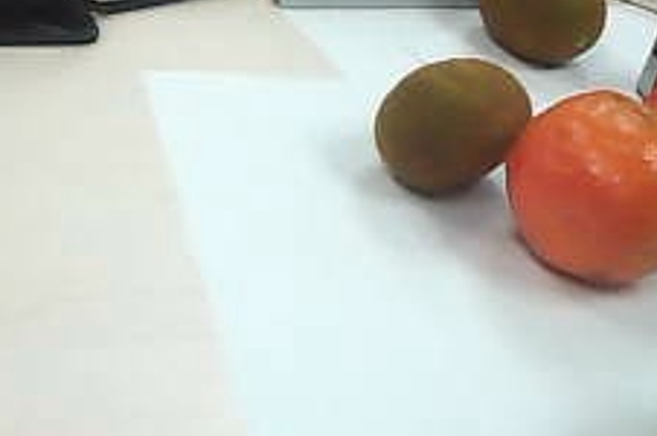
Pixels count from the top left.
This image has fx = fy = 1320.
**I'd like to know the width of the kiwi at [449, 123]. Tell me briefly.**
Just about 2.5 inches.

